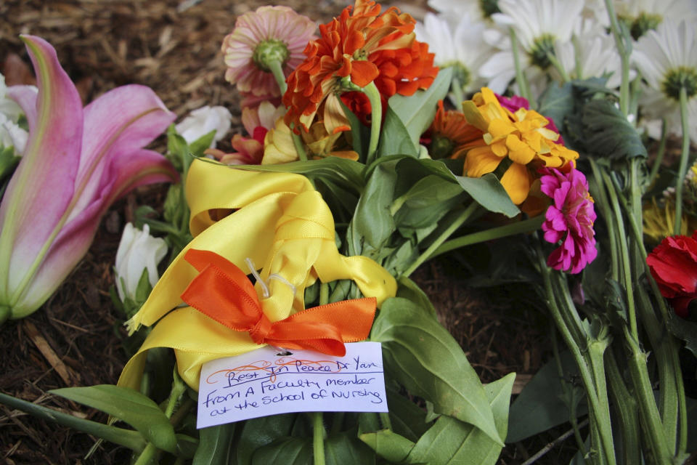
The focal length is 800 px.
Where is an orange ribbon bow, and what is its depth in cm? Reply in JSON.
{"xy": [250, 317], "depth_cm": 34.7}
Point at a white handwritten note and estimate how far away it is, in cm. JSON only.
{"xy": [291, 384], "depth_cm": 34.8}
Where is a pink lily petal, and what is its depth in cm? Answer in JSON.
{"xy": [91, 219], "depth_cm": 45.0}
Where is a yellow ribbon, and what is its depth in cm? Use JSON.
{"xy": [238, 237], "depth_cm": 37.7}
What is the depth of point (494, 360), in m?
0.453
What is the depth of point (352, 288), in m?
0.380
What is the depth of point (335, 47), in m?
0.358
